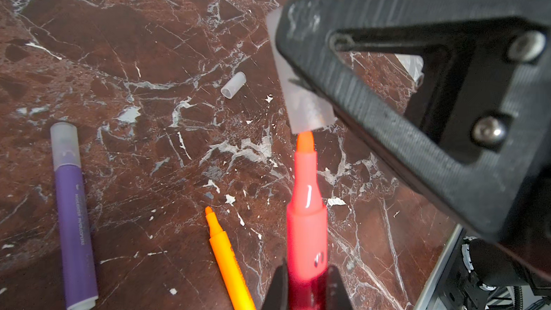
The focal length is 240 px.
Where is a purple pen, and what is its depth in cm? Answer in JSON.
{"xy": [71, 197], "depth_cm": 17.5}
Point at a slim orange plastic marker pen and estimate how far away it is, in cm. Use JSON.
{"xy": [230, 271], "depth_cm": 20.4}
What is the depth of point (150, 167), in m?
0.221
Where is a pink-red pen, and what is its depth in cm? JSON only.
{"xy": [306, 210], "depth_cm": 7.3}
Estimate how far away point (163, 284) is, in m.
0.188
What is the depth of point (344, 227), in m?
0.294
